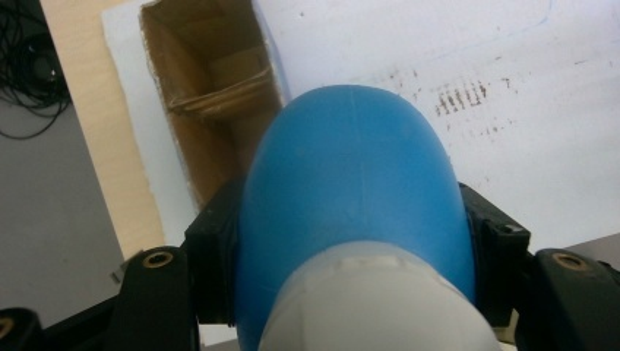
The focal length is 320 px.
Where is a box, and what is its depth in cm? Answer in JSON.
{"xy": [208, 57], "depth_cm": 42.2}
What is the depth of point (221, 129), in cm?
40.3
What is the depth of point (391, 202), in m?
0.076
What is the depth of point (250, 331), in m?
0.076
